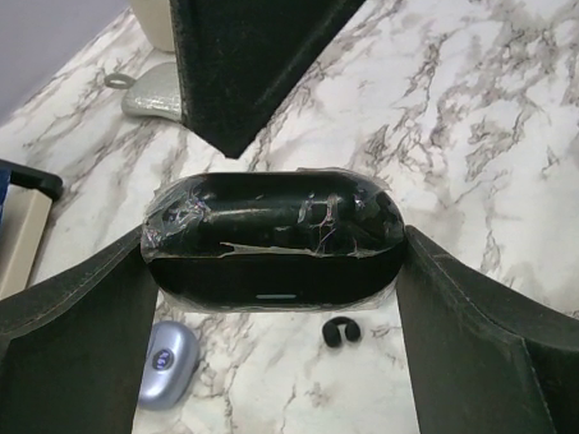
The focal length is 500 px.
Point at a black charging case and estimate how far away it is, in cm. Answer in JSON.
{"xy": [306, 239], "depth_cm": 11.7}
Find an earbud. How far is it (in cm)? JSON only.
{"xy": [331, 335], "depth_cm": 35.2}
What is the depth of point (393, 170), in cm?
44.2
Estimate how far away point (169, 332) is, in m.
0.37
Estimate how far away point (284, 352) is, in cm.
36.3
